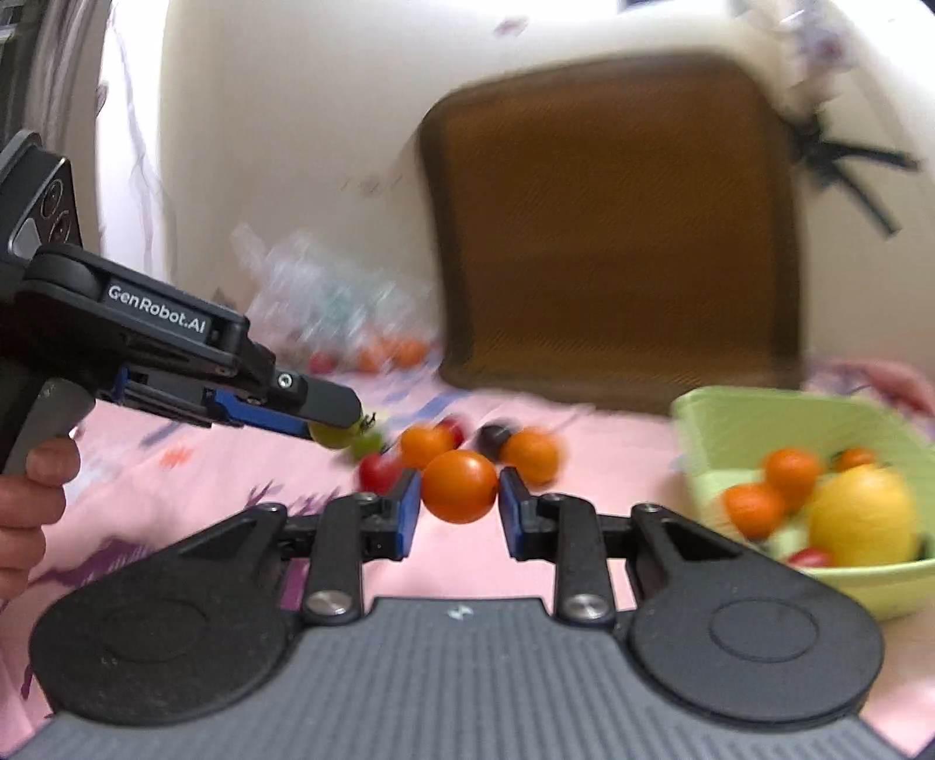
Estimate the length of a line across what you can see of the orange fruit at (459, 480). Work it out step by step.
Actual size ~ 2.5 cm
Edge pixels: (459, 449), (459, 524)
Size in the image = 524 - 449 = 75 px
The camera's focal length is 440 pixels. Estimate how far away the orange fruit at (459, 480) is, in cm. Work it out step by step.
Distance = focal length * actual size / size in the image = 440 * 2.5 / 75 = 14.7 cm
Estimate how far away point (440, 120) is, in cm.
40.7
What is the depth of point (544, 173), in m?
0.380
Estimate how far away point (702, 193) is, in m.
0.318
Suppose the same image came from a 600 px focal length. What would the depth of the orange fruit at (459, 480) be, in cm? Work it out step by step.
Distance = focal length * actual size / size in the image = 600 * 2.5 / 75 = 20.0 cm
